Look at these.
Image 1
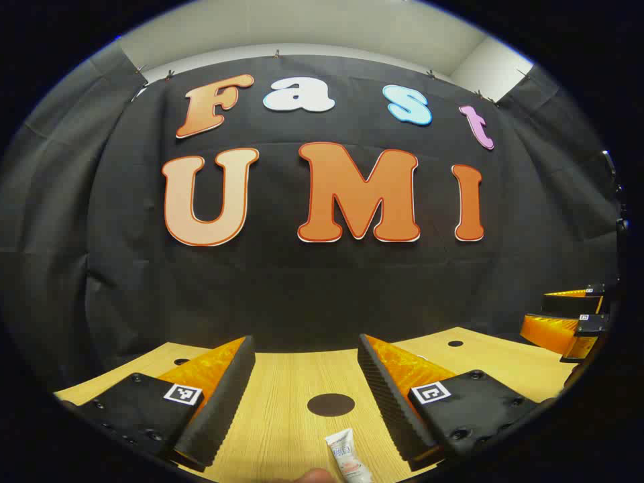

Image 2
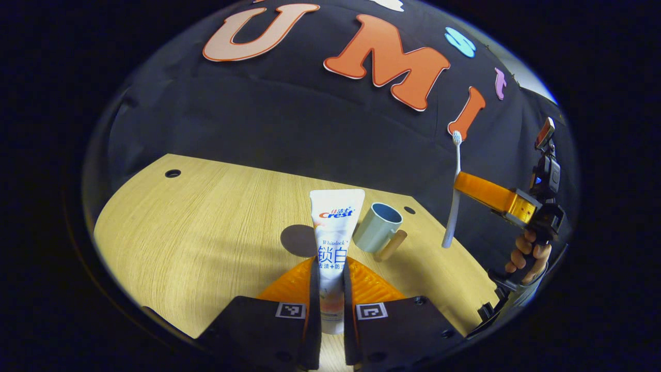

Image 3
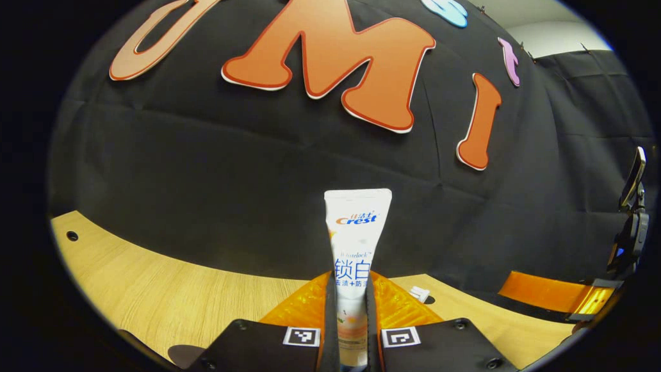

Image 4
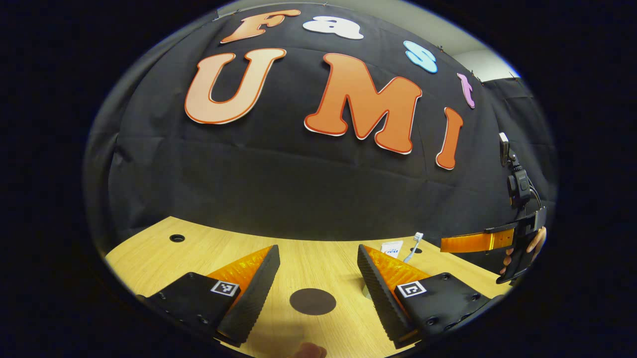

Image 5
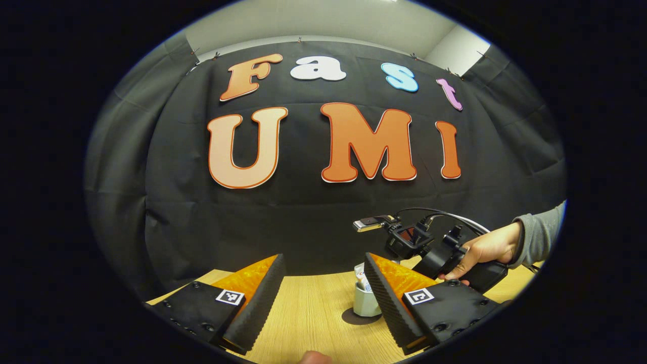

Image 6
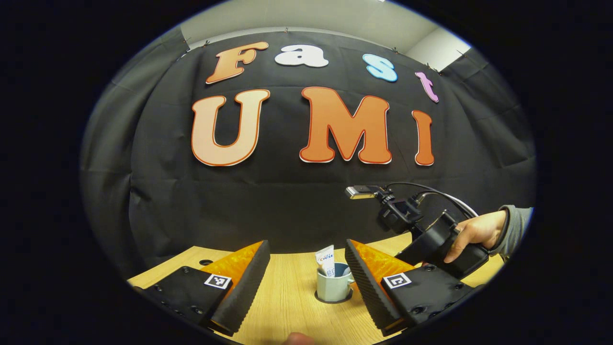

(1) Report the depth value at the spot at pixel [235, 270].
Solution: around 7.7 centimeters
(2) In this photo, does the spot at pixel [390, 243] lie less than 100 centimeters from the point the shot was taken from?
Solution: yes
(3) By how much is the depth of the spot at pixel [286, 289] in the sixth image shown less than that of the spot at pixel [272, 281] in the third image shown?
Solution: 9.4 centimeters
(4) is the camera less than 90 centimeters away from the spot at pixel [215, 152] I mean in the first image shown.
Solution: yes
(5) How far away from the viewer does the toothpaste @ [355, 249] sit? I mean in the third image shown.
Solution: around 11.9 centimeters
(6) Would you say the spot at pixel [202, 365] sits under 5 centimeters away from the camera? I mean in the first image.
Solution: no
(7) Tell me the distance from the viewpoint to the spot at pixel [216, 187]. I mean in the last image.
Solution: around 47.8 centimeters
